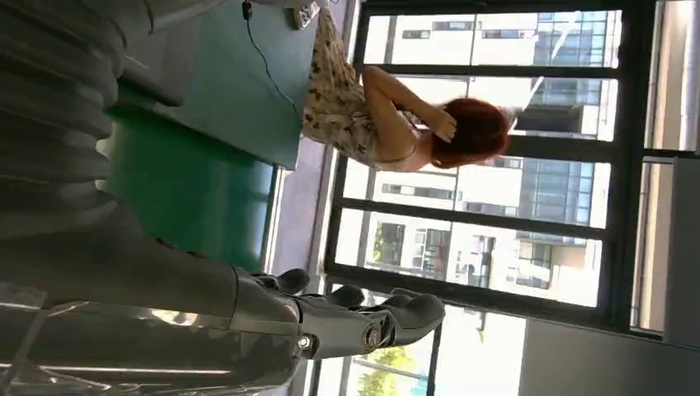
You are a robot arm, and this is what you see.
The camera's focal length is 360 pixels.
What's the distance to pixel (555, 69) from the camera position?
2.341 metres
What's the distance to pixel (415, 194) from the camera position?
2.567 metres
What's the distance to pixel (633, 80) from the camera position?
2.165 metres
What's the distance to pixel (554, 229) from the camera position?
2.221 metres
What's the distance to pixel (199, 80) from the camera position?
0.451 metres
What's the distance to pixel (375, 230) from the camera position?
2.635 metres
